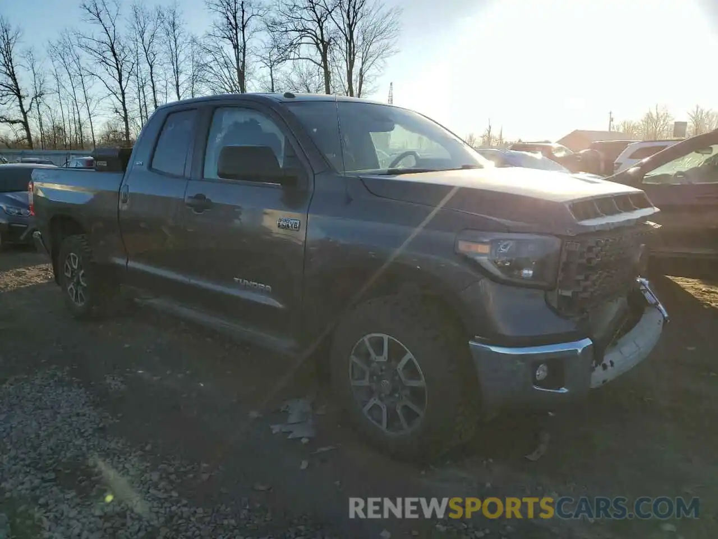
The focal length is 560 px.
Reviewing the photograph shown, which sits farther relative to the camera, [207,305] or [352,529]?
[207,305]

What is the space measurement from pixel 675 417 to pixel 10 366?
15.3 feet

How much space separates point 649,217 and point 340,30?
25.9m

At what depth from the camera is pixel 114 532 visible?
2373mm

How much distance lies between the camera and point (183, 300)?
160 inches

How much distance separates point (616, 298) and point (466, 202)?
994mm

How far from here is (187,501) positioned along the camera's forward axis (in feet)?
8.53

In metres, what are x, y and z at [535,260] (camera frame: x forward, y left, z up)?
(2.49, -0.79, 0.04)

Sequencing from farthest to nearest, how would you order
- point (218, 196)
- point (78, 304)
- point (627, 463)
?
point (78, 304)
point (218, 196)
point (627, 463)

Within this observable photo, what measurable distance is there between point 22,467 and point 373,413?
1.83 meters

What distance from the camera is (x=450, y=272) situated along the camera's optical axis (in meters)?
2.58

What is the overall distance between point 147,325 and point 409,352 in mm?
3418

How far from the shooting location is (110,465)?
2893 millimetres

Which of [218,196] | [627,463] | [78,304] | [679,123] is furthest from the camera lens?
[679,123]

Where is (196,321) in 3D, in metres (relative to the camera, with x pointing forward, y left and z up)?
(3.93, 1.15, -0.37)

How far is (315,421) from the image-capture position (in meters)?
3.40

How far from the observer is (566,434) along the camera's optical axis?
3.21 meters

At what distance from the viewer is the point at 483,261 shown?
2.51 meters

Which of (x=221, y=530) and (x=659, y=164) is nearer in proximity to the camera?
(x=221, y=530)

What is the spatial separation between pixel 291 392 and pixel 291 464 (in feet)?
2.97

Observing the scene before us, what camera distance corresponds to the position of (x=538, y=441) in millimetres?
3127

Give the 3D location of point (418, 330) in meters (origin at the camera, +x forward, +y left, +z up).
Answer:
(2.70, -0.29, -0.30)

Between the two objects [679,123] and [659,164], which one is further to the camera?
[679,123]
